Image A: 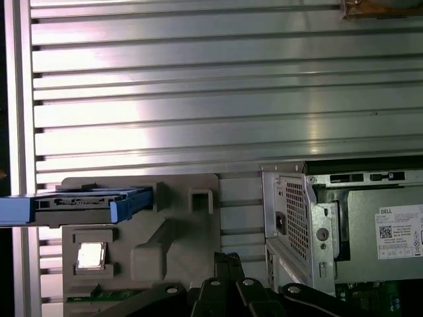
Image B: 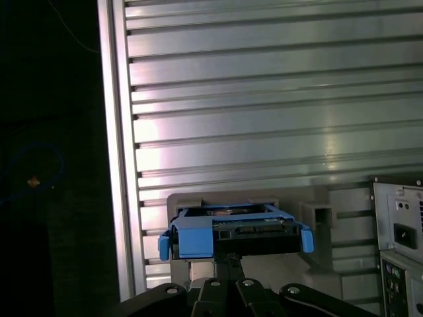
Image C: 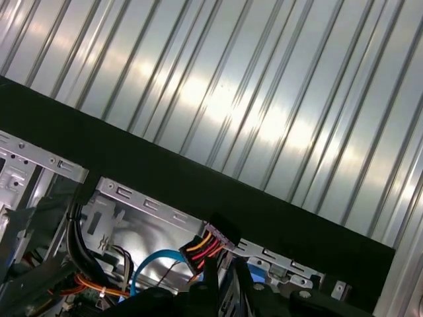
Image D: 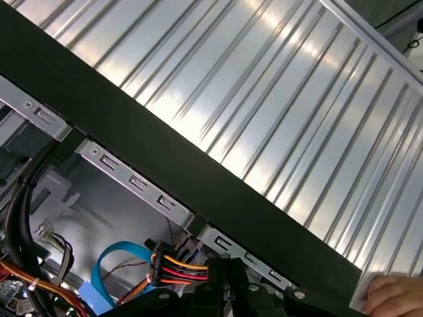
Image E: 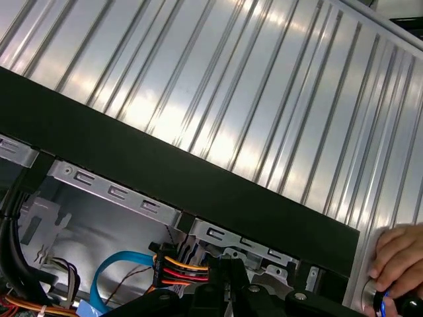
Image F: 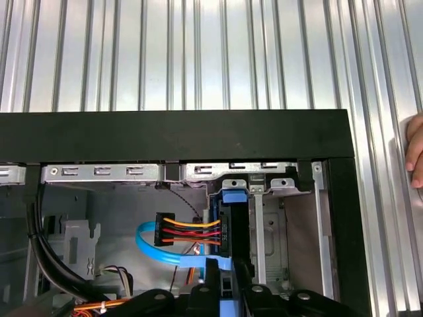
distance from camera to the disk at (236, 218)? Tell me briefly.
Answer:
Maybe 7.4 inches.
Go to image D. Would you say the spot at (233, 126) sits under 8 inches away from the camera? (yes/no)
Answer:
No
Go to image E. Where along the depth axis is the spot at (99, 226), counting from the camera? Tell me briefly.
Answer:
That's 12.4 inches.
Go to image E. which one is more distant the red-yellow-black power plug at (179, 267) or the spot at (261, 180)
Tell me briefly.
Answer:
The spot at (261, 180) is deeper.
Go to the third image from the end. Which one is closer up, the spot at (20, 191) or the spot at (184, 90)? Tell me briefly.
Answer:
The spot at (20, 191) is nearer.
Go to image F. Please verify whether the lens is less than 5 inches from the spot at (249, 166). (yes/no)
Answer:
No
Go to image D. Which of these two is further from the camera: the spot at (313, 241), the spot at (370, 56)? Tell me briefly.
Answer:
The spot at (370, 56) is more distant.
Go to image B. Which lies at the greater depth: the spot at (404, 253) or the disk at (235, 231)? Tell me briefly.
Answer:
The spot at (404, 253), by depth.
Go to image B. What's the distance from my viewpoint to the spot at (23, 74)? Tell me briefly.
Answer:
Approximately 47.2 inches.
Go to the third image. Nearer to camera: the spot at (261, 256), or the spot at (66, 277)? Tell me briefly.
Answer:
The closer one is the spot at (261, 256).
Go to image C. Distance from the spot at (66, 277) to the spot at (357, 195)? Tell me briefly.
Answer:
15.7 inches
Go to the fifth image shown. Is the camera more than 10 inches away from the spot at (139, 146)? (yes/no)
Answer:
No
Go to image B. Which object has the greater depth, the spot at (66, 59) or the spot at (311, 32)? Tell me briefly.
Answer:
Farther: the spot at (66, 59)
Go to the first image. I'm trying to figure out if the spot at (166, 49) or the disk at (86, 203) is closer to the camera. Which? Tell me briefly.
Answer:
The disk at (86, 203), I think.
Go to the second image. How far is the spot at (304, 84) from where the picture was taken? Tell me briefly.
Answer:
Around 14.2 inches.
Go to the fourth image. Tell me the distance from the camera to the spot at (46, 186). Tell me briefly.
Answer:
Estimated at 9.9 inches.
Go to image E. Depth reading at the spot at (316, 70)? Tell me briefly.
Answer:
It's about 16.3 inches away.
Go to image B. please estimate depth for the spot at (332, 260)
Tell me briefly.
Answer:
Roughly 13.9 inches from the viewpoint.
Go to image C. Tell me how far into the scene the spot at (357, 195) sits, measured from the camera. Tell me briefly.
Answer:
Close to 14.3 inches.
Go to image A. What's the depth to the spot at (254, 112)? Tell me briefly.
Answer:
I'd say 14.7 inches.
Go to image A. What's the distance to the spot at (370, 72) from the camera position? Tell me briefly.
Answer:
The spot at (370, 72) sits about 14.9 inches away.
